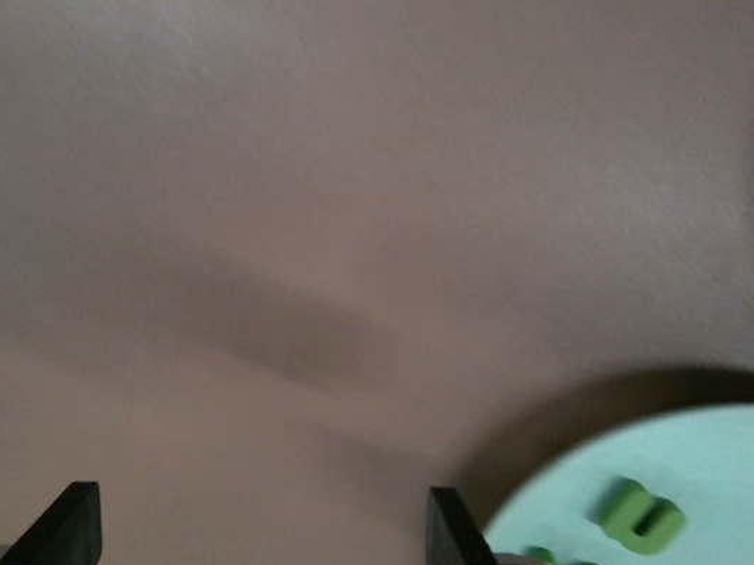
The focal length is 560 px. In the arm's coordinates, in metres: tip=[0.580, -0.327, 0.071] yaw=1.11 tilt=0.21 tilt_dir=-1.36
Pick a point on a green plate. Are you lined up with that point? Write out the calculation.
Green plate: pixel (697, 455)
Going straight down, the gripper lands at: (304, 410)
Error right in the picture ≈ 0.150 m
Error up in the picture ≈ -0.007 m
Picture right, in the arm's axes = (cos(yaw), sin(yaw)) = (cos(1.11), sin(1.11)) = (0.445, 0.896)
Picture up, in the arm's axes = (-sin(yaw), cos(yaw)) = (-0.896, 0.445)
Move = error right * picture right + error up * picture up = 0.150 * (0.445, 0.896) + (-0.007) * (-0.896, 0.445) = (0.073, 0.131) m
New position = tip + move = (0.580, -0.327) + (0.073, 0.131) = (0.653, -0.196) m
Length of the move = sqrt(0.073^2 + 0.131^2) = 0.150 m
Lined up (within 0.02 m)? 0.150 >= 0.02, so no
